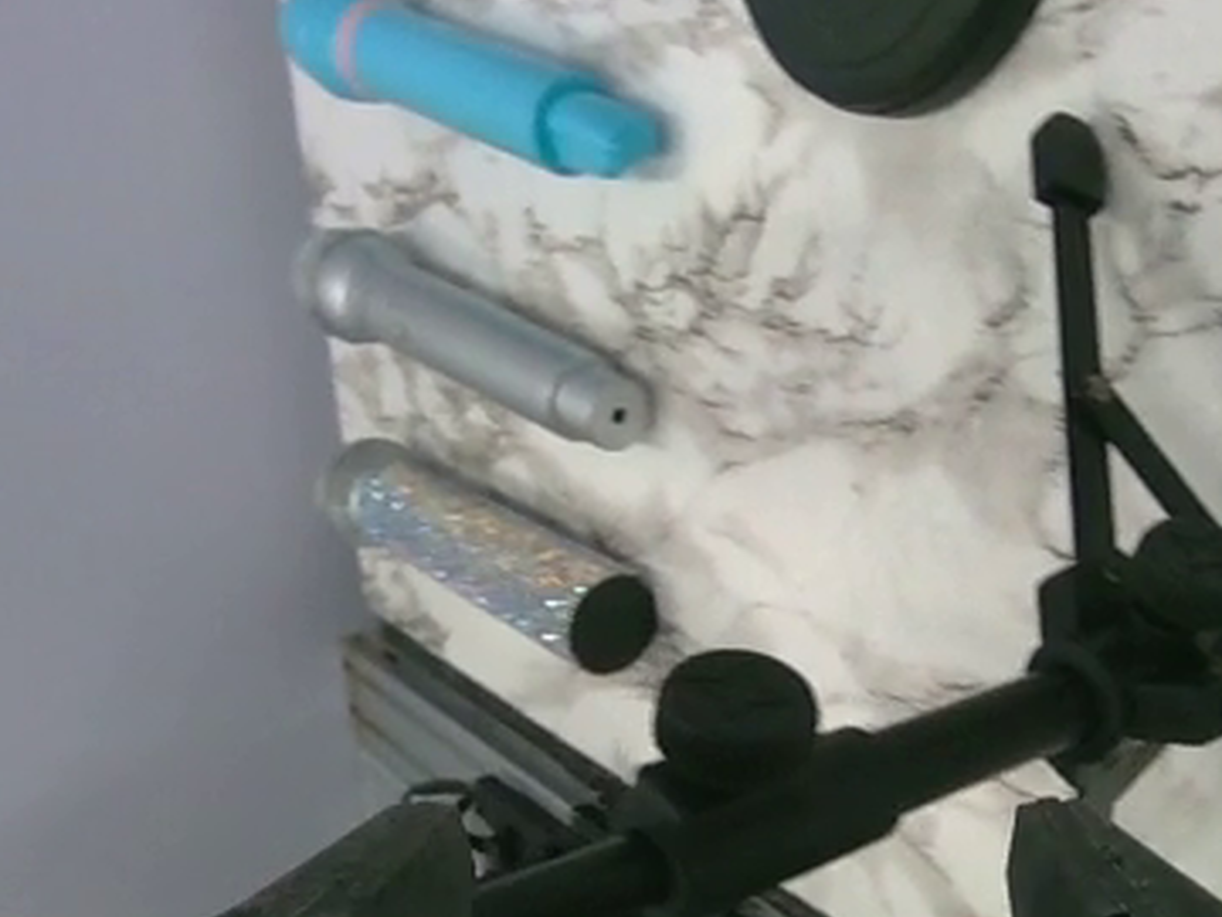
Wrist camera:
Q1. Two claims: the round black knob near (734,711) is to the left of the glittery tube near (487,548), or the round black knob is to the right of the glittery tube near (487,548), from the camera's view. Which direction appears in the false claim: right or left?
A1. Left.

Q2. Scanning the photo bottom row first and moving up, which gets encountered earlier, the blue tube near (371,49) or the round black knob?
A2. The round black knob.

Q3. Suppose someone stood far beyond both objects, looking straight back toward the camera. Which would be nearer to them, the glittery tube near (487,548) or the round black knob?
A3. The glittery tube.

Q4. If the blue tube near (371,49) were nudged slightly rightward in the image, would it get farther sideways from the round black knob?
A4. No.

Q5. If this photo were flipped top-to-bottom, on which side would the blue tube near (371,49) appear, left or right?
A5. Left.

